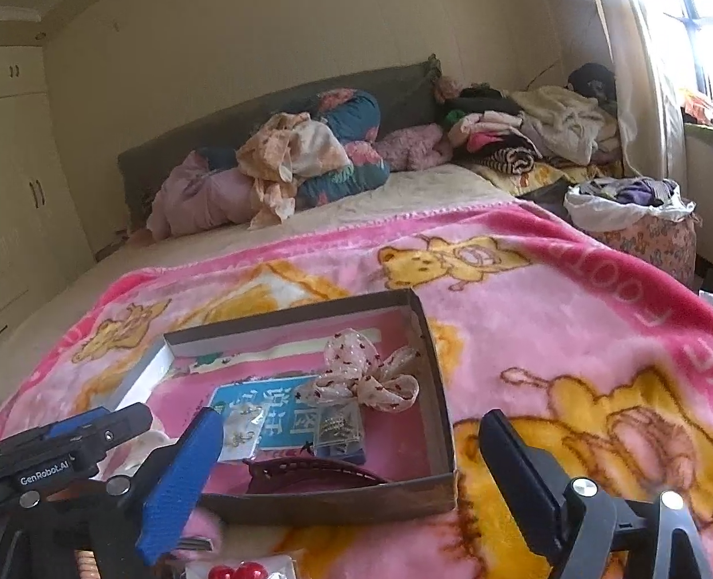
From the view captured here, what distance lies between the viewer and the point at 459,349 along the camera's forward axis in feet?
0.989

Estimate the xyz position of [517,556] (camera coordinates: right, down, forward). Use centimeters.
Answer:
(8.4, 13.5, 12.7)

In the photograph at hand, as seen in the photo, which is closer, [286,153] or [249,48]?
[286,153]

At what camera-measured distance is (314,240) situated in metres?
0.713

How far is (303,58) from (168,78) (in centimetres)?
95.6

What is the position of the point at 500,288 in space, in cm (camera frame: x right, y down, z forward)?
(16.7, -0.3, 38.6)

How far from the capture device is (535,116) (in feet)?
4.519

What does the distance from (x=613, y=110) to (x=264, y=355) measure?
1.890 m

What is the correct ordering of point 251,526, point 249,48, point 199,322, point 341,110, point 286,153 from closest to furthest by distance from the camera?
point 251,526, point 199,322, point 286,153, point 341,110, point 249,48

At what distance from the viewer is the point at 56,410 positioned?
0.325 metres

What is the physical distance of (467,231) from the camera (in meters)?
0.585

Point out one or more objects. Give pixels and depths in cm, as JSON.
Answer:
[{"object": "small packet", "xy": [340, 430], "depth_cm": 20.9}, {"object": "shallow cardboard box", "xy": [440, 413], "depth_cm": 20.2}, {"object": "pink cartoon blanket", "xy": [555, 356], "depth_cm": 26.0}, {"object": "dotted fabric bow", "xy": [369, 376], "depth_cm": 24.4}]

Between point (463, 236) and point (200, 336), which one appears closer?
point (200, 336)

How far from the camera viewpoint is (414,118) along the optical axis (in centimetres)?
177.9

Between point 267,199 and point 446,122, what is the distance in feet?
3.375

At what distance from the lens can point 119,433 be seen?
0.151m

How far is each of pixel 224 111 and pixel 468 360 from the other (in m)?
2.217

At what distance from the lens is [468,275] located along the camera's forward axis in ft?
1.427
